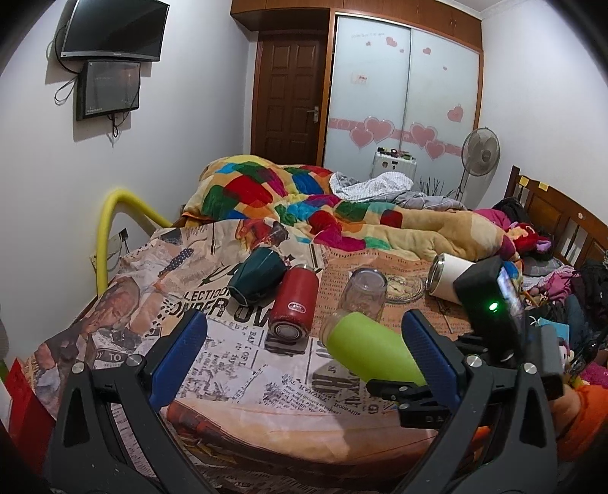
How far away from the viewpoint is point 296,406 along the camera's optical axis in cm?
23.0

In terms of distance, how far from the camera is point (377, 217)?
832mm

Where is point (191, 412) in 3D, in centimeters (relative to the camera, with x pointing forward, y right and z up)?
(20.3, -13.6, -20.2)

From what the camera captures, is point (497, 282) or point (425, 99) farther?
point (425, 99)

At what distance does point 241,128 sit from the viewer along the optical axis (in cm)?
252.0

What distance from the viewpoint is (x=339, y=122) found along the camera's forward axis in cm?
191.5

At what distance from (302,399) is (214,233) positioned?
0.579 metres

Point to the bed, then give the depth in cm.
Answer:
(236,384), 24.9 cm

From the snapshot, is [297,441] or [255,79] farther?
[255,79]

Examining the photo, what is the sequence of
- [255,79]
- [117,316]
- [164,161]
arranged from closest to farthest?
1. [117,316]
2. [164,161]
3. [255,79]

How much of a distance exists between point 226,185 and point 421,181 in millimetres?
1909

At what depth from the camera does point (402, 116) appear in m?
1.766

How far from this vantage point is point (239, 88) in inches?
84.83

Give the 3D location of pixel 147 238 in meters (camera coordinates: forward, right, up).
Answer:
(1.278, -1.024, 0.048)

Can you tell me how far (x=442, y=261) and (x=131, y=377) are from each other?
1.416ft

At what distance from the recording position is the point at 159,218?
4.115 ft

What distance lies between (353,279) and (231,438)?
0.852 feet

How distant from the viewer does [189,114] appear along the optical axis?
1.462 m
